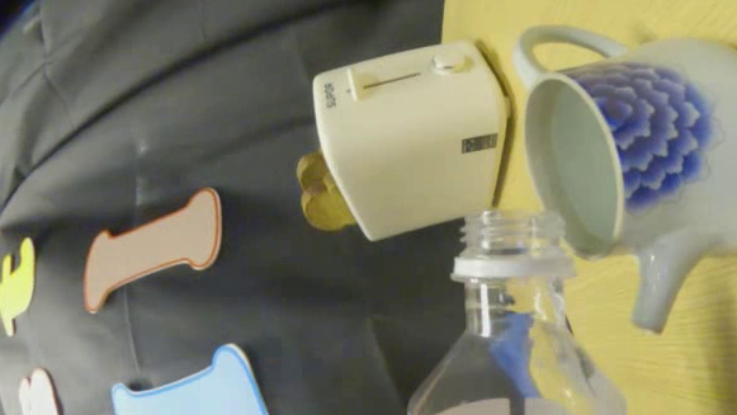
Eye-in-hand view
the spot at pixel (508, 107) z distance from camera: 0.325 meters
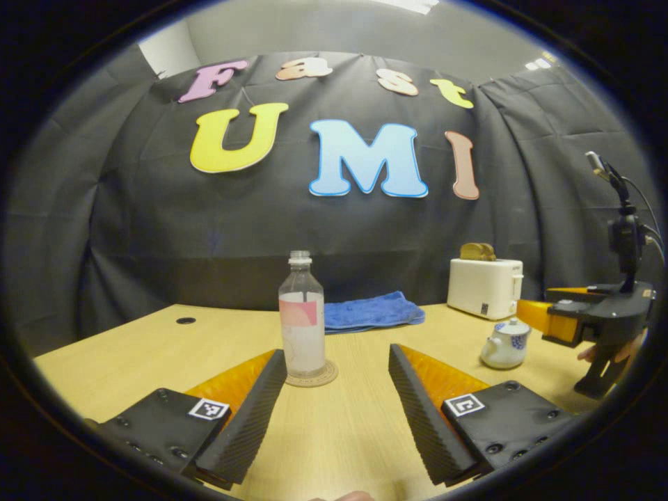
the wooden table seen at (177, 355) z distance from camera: 0.304 meters
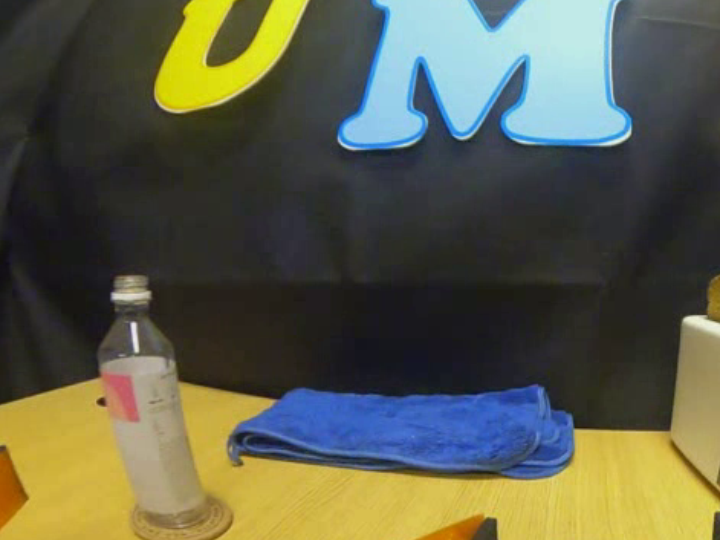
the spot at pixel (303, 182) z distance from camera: 0.625 meters
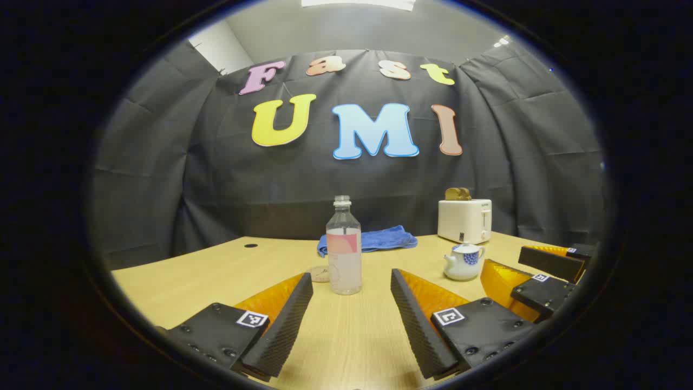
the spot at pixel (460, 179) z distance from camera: 0.713 meters
